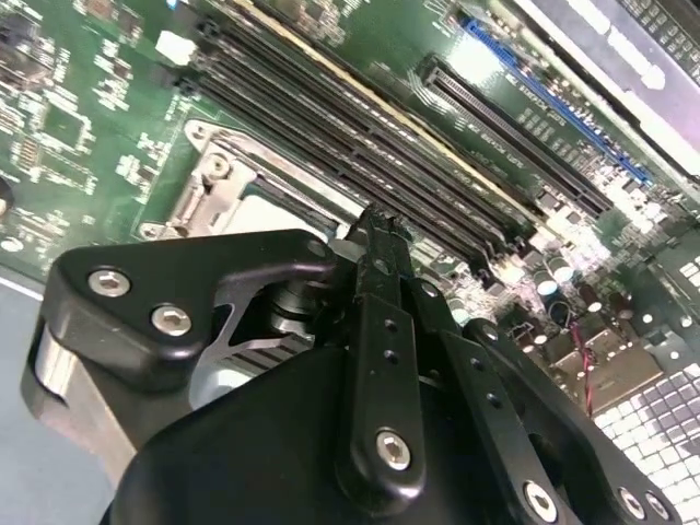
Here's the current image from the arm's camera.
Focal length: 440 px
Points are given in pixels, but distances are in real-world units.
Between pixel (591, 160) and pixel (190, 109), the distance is 6.0 inches.
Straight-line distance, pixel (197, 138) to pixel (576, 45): 5.2 inches.
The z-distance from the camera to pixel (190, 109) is 6.4 inches.
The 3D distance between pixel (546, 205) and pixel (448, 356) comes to 4.4 inches.
